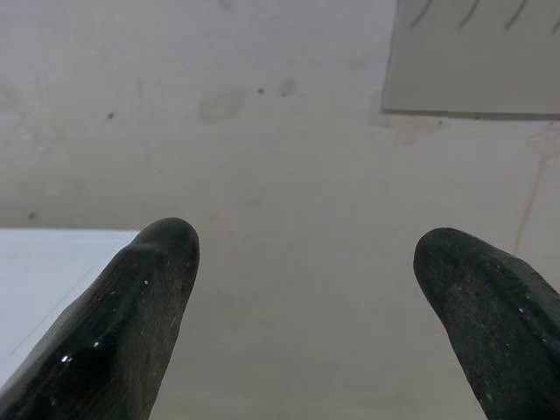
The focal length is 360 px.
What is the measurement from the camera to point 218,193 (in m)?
0.61

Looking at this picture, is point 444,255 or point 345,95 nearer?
point 444,255

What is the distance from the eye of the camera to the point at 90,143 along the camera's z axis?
1.892 ft

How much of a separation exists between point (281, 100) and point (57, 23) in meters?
0.33

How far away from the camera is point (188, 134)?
0.57 meters

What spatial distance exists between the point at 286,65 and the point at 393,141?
20.5 centimetres

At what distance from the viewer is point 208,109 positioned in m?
0.55

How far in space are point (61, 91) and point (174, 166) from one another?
19.8 centimetres

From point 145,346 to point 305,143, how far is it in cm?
52.5

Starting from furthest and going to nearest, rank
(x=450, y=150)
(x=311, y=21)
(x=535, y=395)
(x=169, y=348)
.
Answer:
1. (x=450, y=150)
2. (x=311, y=21)
3. (x=169, y=348)
4. (x=535, y=395)

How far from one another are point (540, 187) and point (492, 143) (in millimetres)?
127

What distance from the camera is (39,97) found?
543 mm

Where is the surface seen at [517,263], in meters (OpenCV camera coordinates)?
(0.050, 0.012, 0.075)

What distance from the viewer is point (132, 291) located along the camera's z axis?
0.216 feet

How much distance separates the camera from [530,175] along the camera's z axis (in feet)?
1.94

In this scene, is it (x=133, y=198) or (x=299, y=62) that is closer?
(x=299, y=62)

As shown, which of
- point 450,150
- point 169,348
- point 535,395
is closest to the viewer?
point 535,395

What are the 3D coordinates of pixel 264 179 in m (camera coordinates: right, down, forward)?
(-0.030, -0.049, 0.600)

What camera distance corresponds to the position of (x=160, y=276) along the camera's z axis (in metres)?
0.07

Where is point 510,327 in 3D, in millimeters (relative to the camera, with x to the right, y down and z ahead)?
(42, 22, 66)

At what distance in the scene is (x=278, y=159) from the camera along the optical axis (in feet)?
1.92

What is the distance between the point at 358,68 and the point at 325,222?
0.26 metres
